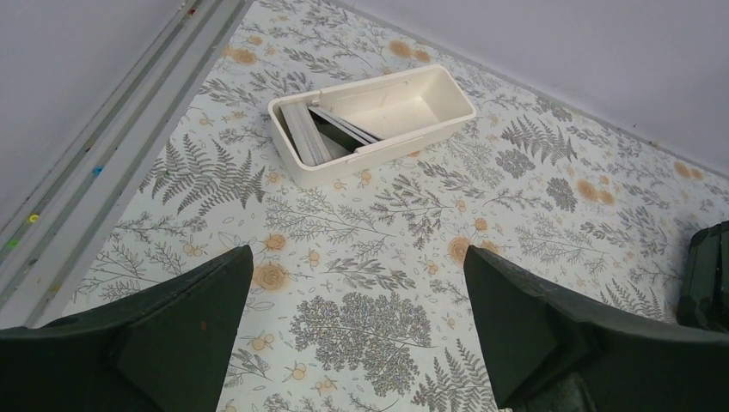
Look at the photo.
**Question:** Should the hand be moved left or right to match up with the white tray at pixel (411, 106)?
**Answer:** right

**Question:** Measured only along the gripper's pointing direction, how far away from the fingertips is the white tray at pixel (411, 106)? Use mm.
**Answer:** ~390 millimeters

